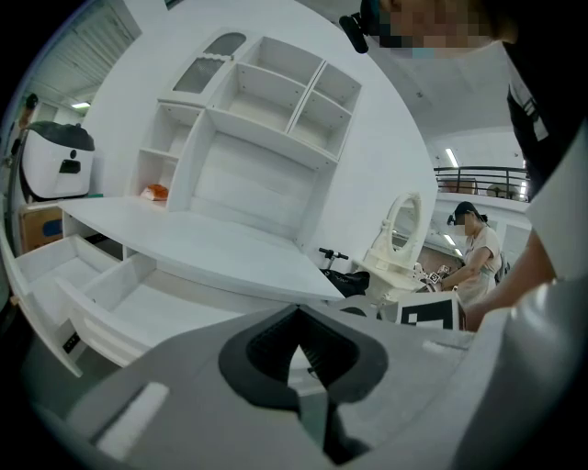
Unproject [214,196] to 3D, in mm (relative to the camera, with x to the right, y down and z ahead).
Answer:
(-471, -226, 727)

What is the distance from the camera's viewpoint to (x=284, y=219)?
869mm

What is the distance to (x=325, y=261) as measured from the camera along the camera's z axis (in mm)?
1012

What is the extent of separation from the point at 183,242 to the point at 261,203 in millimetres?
548

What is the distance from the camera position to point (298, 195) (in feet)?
2.809

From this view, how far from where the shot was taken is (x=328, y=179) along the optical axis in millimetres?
687

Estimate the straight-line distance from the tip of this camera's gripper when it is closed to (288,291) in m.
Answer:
0.219

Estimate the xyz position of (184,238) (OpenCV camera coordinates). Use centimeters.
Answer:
(-32.3, 0.8, 34.0)

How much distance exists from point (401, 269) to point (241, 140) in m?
1.685

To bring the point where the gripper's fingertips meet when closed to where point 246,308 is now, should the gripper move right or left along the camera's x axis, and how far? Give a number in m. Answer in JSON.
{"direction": "left", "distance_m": 0.134}

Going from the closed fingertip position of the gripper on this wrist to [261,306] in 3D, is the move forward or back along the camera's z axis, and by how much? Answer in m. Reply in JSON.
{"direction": "forward", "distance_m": 0.229}

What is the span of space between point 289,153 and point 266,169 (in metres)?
0.163

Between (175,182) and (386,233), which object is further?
(386,233)

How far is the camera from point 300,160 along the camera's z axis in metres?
0.759

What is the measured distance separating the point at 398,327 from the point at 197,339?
0.355 ft

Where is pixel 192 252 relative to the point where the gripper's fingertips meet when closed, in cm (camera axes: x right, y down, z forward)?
(-25.6, -1.2, 17.9)

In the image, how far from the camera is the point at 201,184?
69.2 centimetres

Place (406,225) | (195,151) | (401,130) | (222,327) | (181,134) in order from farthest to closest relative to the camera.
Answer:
(406,225), (401,130), (181,134), (195,151), (222,327)

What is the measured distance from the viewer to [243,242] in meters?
0.514

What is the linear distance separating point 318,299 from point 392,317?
0.818ft

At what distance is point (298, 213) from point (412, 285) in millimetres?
1057

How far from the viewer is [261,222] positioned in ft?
2.734

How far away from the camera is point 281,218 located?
86.2cm

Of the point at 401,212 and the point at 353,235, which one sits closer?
the point at 353,235

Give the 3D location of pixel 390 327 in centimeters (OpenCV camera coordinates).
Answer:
(5.5, 5.3, 6.3)

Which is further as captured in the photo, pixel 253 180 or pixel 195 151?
pixel 253 180

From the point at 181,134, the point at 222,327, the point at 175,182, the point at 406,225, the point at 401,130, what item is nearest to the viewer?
the point at 222,327
